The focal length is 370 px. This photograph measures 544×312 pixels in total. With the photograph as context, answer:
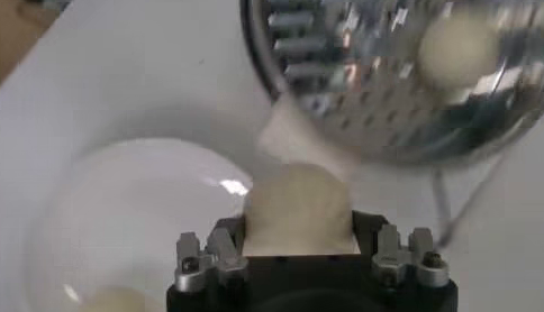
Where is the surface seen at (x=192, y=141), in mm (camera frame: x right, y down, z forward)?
(-101, -18, 483)

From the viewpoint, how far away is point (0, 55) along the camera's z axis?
1.086 m

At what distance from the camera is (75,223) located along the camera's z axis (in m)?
0.469

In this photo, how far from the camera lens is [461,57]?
1.067 ft

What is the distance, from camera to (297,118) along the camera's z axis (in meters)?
0.300

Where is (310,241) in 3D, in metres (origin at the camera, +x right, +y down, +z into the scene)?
(0.024, 0.051, 0.223)

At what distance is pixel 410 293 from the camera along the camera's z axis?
145 mm

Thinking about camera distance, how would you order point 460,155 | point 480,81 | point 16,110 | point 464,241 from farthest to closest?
point 464,241 > point 16,110 > point 480,81 > point 460,155

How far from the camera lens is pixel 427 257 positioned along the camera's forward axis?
0.515ft

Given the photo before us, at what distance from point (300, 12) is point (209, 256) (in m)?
0.251

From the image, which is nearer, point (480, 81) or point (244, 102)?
point (480, 81)

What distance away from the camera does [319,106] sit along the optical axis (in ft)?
1.143

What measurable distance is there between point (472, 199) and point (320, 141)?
370 mm

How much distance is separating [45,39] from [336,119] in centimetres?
35.9

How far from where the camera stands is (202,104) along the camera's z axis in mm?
480

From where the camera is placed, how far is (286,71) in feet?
1.097

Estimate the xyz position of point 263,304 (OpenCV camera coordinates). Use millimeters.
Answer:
(-3, 56, 141)

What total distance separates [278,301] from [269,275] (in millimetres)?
20

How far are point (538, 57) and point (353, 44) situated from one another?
0.569 ft

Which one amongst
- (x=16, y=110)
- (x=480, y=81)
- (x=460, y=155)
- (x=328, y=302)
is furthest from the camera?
(x=16, y=110)

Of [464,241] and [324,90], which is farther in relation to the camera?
[464,241]

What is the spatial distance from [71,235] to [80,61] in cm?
21.3

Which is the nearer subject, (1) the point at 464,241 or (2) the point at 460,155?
(2) the point at 460,155
